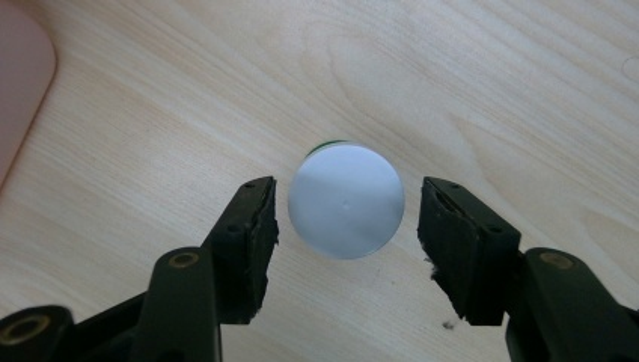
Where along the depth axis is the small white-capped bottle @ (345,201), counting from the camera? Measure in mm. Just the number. 90
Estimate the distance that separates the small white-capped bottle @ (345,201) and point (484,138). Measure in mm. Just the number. 108
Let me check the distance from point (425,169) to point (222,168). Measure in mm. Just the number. 102
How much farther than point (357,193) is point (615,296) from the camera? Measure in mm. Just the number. 82
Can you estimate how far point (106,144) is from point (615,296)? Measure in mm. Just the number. 275
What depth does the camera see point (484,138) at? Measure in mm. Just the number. 162
